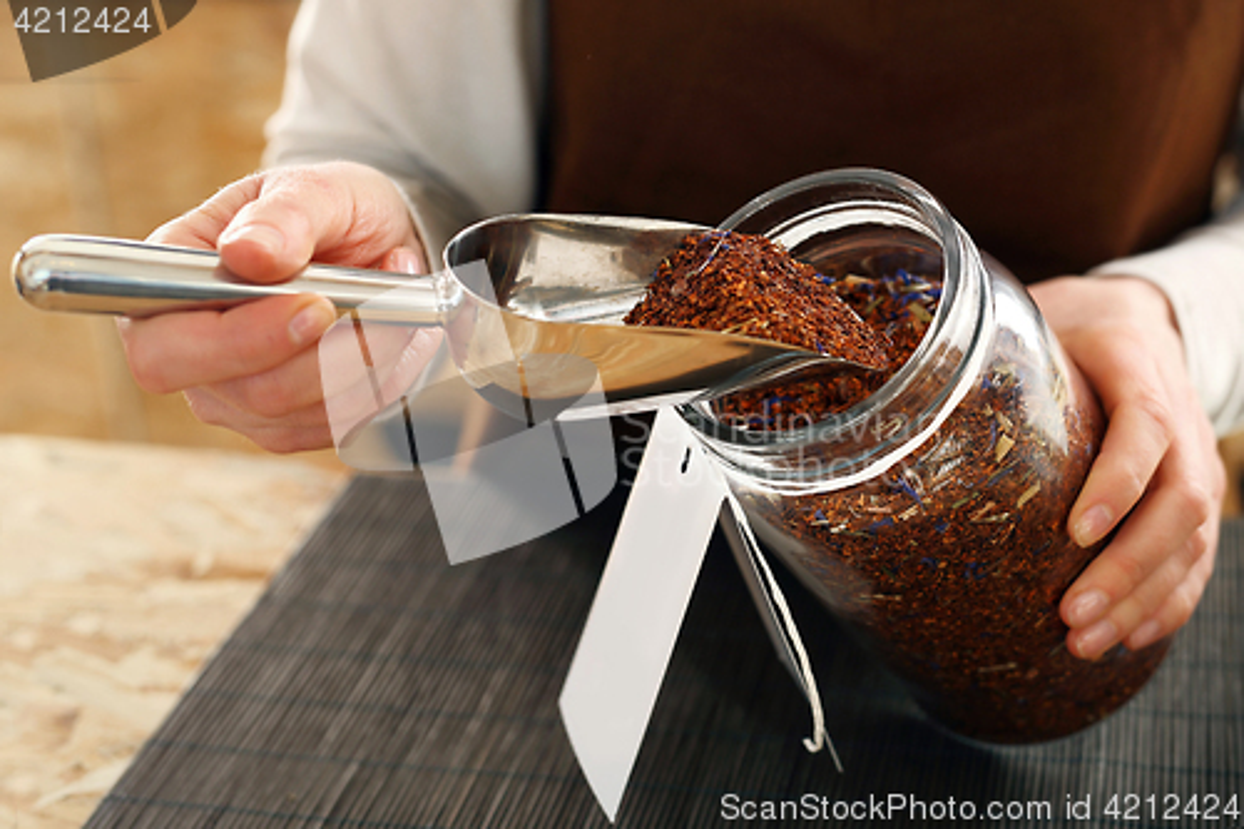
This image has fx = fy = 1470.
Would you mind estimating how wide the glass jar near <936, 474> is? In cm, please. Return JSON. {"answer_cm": 12.0}
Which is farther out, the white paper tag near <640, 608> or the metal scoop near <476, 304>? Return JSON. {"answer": "white paper tag"}
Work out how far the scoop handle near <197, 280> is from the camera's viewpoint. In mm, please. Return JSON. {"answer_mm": 427}
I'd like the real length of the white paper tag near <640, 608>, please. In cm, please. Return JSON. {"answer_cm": 14.0}
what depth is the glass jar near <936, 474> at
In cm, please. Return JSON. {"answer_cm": 46.9}
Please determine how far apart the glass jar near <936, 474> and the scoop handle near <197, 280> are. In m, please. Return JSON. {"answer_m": 0.234}
